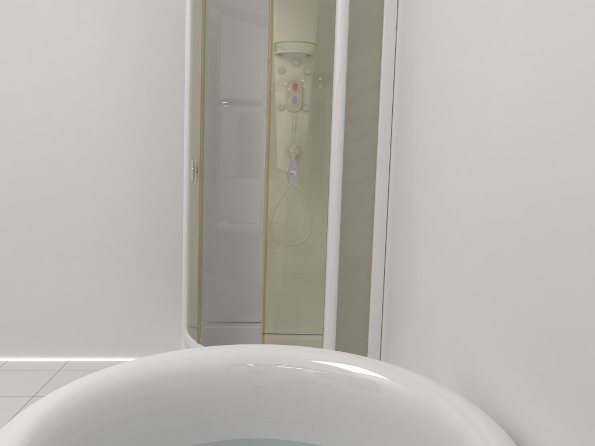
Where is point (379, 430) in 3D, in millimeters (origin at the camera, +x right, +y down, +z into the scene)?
(194, 492, 1225)

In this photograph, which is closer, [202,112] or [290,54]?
[290,54]

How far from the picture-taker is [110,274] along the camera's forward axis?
9.68 ft

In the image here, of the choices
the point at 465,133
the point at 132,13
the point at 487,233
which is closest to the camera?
the point at 487,233

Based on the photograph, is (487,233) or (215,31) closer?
(487,233)

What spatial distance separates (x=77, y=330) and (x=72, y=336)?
0.05m

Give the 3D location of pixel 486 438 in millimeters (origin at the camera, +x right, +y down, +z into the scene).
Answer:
(349, 397, 951)

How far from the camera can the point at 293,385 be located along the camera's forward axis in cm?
133

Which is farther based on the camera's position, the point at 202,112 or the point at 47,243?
the point at 47,243

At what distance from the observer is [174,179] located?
9.60ft

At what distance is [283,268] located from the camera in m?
2.13

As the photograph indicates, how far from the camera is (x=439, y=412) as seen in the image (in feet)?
3.58

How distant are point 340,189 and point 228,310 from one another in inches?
49.8

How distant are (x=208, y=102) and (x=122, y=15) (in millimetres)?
655

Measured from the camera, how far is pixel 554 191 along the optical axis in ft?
3.16

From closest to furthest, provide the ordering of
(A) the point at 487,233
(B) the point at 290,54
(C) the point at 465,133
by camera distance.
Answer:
(A) the point at 487,233 → (C) the point at 465,133 → (B) the point at 290,54

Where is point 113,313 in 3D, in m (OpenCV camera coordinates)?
(-1.06, 0.52, 2.97)

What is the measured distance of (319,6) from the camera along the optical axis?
202 centimetres

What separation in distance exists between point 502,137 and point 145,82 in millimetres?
2218

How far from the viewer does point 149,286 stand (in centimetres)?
298

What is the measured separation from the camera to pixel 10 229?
9.45ft

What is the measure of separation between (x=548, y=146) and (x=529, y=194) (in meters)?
0.11

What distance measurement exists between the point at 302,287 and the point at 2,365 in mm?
1897
